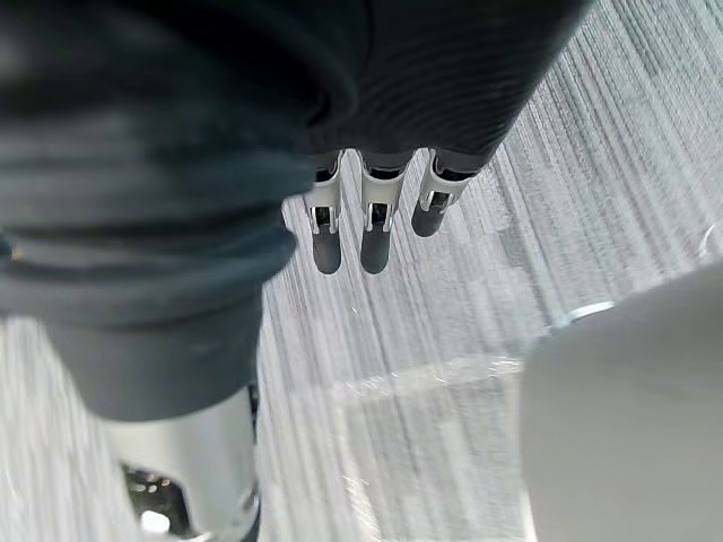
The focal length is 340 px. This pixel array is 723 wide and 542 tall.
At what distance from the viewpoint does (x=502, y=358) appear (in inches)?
20.37

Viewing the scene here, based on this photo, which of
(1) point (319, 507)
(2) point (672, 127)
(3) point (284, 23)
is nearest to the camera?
(3) point (284, 23)

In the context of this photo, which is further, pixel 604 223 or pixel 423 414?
pixel 423 414

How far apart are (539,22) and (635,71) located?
609 millimetres

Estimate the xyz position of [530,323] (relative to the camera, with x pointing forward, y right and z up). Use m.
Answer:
(0.504, 0.263, -0.059)

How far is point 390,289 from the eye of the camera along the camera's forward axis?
0.615 meters

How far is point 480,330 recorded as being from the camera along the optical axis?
1.758 ft

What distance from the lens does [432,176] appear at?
127 mm

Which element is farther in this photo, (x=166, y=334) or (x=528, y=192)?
(x=528, y=192)

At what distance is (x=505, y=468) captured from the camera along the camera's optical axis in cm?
50.3

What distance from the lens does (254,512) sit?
0.212ft

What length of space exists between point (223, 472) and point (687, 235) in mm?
589

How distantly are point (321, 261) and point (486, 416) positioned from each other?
476mm

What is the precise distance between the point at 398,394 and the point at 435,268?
0.745ft

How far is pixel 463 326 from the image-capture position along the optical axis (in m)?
0.549

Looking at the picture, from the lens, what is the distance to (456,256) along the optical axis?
1.849 ft

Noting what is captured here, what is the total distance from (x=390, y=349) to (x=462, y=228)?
240 millimetres

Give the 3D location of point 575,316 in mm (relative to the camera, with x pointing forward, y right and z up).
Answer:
(478, 313, -47)

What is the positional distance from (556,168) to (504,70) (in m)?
0.539

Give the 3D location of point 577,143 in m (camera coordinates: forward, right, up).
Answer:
(0.496, 0.328, 0.202)

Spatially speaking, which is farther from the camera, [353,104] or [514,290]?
[514,290]

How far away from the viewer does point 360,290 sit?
0.643m

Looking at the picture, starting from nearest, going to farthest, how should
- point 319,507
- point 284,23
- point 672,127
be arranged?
point 284,23, point 672,127, point 319,507
